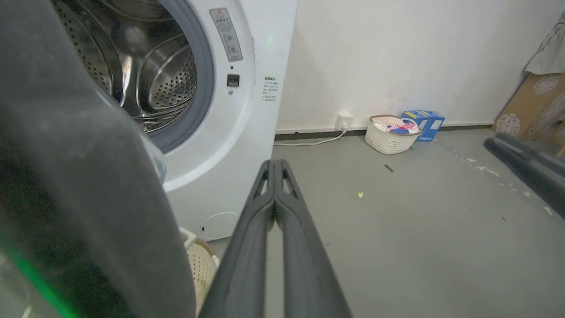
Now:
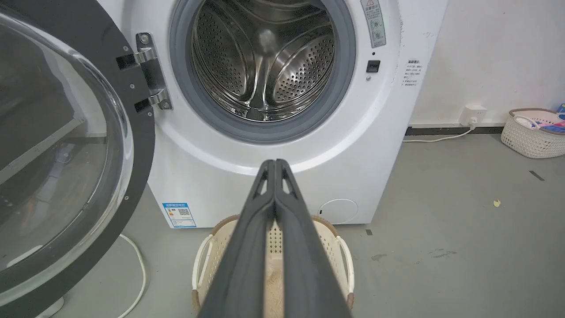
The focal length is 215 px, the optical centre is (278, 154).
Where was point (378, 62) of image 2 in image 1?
[237, 76]
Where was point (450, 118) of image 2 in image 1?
[328, 124]
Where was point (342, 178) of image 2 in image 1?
[220, 192]
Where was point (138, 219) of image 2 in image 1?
out of view
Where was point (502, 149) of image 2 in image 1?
[366, 148]
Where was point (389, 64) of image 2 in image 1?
[248, 79]
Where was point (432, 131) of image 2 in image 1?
[314, 135]
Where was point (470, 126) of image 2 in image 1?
[342, 130]
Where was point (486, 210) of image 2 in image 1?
[353, 201]
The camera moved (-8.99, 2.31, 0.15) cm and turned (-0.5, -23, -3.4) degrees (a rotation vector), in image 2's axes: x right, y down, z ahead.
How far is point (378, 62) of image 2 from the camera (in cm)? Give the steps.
Same point in image 1: (237, 76)
Lens distortion: small
Corrected for the turn = (237, 76) rotated by (0.5, 23, 3.4) degrees = (329, 73)
Disparity in x = 329 - 378 = -49 px
Pixels from centre = 329 - 278 = 51 px
Depth = (focal length * move right - pixels from centre * move ahead) / disparity = (215 * (-8.99) - 51 * 0.15) / (-49) = (-1932.85 - 7.65) / (-49) = -1940.5 / (-49) = 39.6 cm
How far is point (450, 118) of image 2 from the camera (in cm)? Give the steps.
Same point in image 1: (328, 124)
Lens distortion: too large to triangulate
Estimated depth: about 101.5 cm
